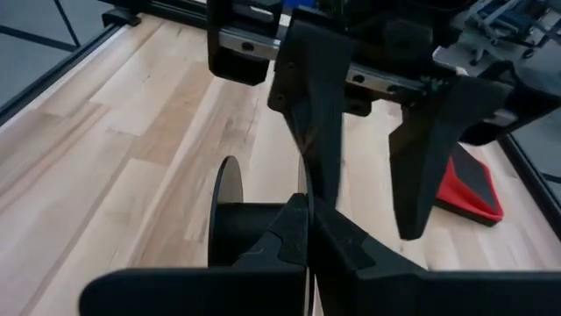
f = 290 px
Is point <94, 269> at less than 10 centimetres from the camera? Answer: no
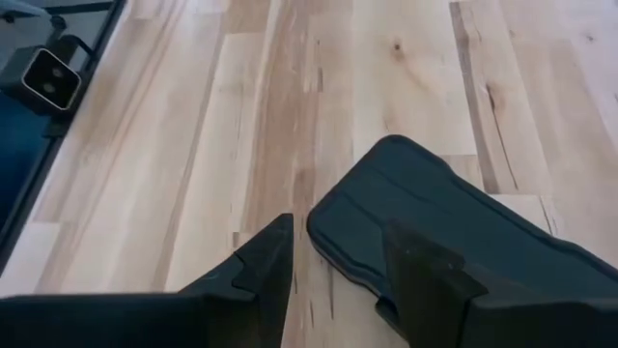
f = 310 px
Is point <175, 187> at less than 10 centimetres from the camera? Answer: no
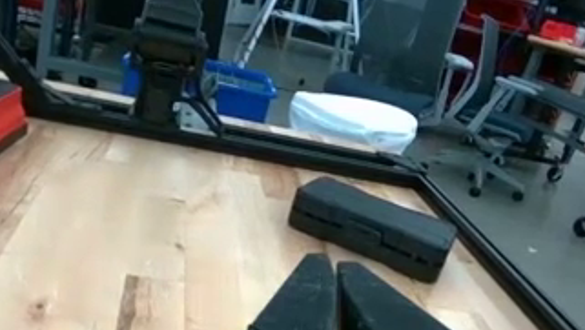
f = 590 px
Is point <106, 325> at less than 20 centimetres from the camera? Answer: no
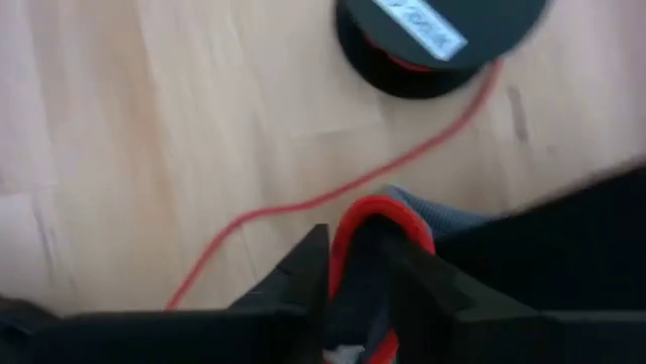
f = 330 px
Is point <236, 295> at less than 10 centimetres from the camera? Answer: no
